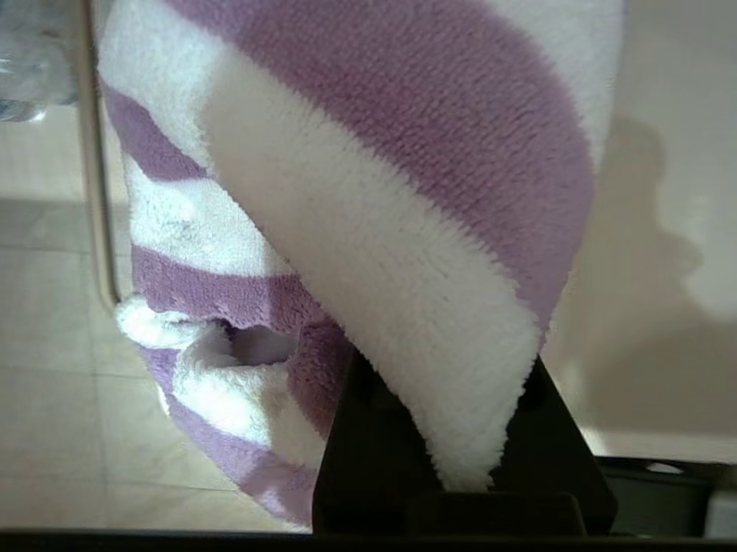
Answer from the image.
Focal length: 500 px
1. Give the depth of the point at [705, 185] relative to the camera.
Roughly 33.0cm.
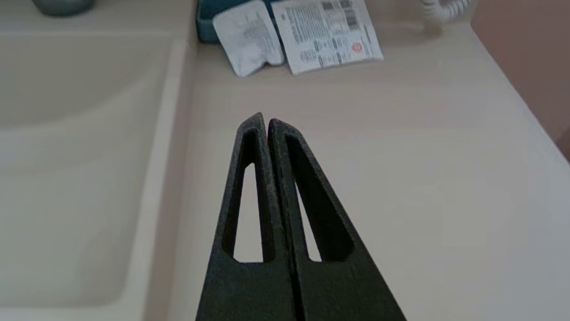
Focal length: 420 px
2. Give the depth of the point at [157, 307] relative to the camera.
Roughly 28.2cm.
